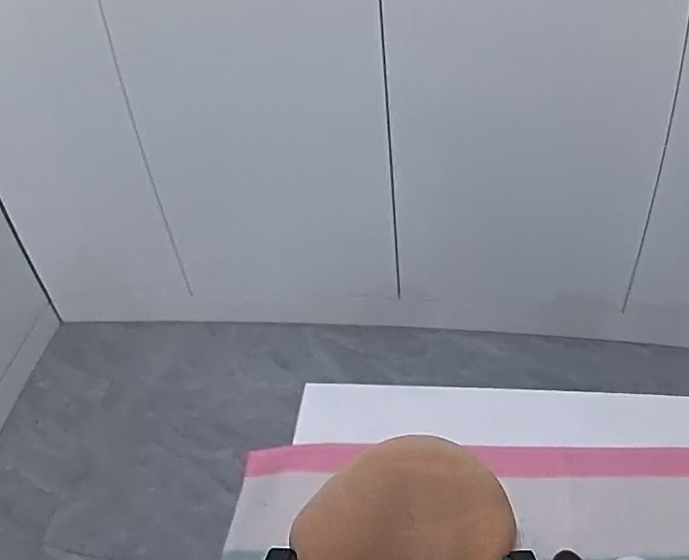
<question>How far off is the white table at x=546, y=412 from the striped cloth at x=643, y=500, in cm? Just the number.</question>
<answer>12.9</answer>
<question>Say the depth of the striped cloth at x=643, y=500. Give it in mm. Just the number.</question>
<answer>456</answer>
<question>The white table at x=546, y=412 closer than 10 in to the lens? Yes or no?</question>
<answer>No.</answer>
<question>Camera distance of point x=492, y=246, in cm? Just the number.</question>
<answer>111.4</answer>
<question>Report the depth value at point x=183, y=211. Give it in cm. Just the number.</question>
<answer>118.6</answer>
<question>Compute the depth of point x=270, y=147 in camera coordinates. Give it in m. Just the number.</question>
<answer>1.064</answer>
